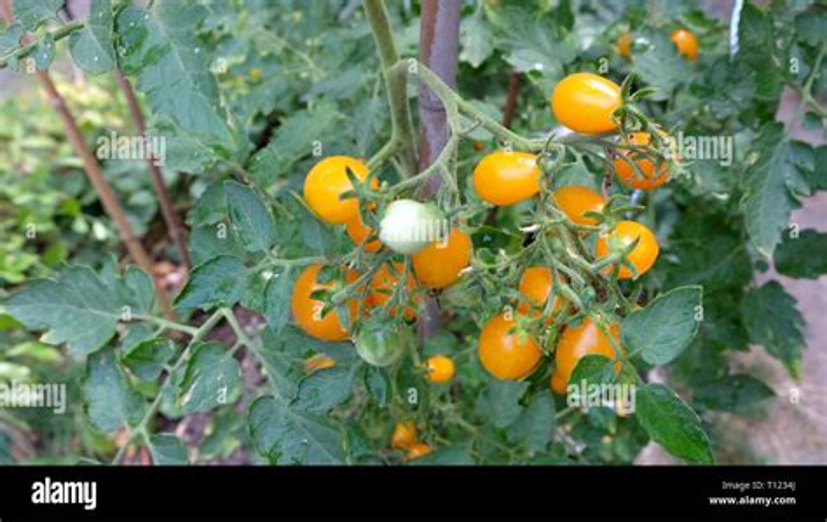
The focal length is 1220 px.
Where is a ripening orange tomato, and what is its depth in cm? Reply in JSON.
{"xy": [314, 306], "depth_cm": 53.5}
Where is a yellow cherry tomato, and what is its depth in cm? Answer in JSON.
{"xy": [506, 177], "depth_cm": 48.6}
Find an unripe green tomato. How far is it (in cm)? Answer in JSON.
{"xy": [410, 226], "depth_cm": 45.9}
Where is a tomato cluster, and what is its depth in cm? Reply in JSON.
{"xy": [454, 257], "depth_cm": 50.1}
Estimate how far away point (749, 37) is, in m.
0.640
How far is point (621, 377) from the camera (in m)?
0.483
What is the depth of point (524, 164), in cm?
48.3
